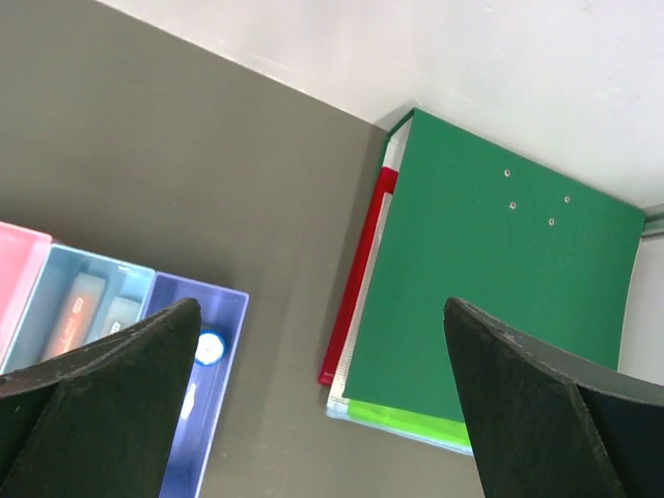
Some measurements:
<question>In the actual world, the spot at (341, 151) is how far from the spot at (176, 368)? Write numbers in words.</question>
<answer>Thirty-six centimetres</answer>
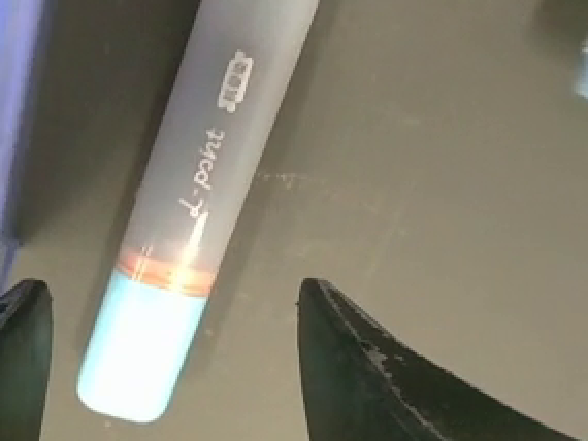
<question>In the actual world, the spot at (73, 285) is how far from the spot at (306, 118)? Write numbers in words.</question>
<answer>Seven centimetres</answer>
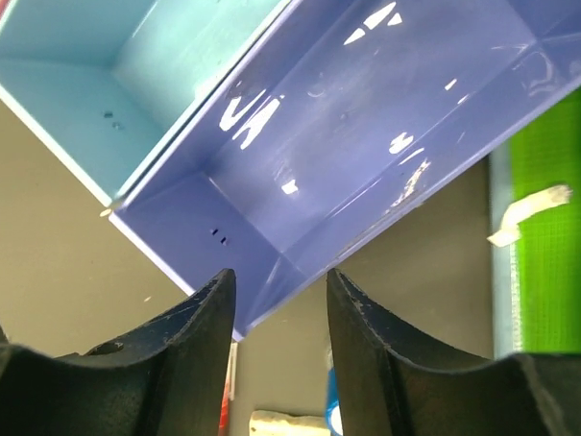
<question>In the actual world, the spot at (35, 97) is how far from the spot at (278, 296)? Write numbers in words.</question>
<answer>Thirteen centimetres</answer>
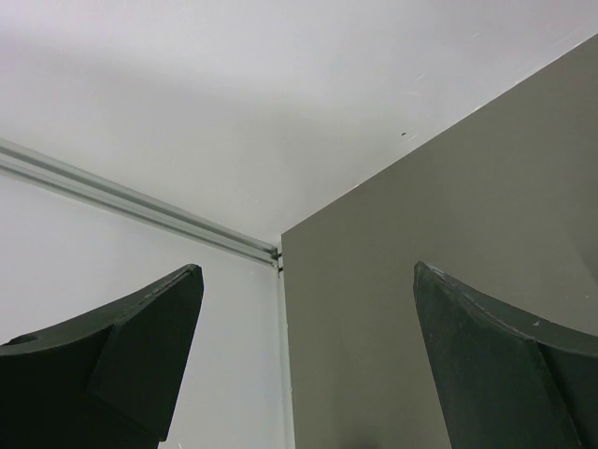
<question>In the actual world, the spot at (571, 206) is how far from the spot at (239, 171)? Write numbers in words.</question>
<answer>Forty centimetres</answer>
